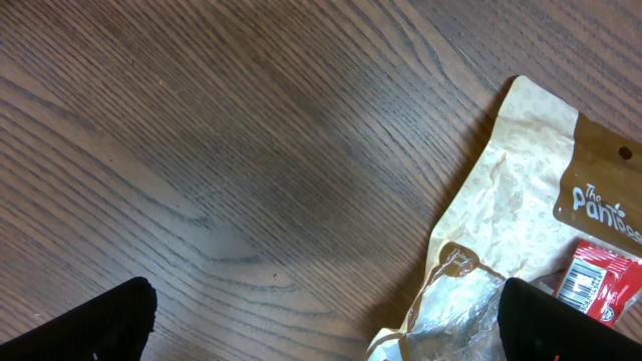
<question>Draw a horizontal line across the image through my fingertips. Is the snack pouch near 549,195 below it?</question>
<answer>No.</answer>
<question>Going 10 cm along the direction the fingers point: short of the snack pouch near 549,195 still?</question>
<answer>No.</answer>
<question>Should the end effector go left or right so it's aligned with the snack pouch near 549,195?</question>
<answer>Right!</answer>
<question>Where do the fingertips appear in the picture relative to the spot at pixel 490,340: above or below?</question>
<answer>Above.</answer>
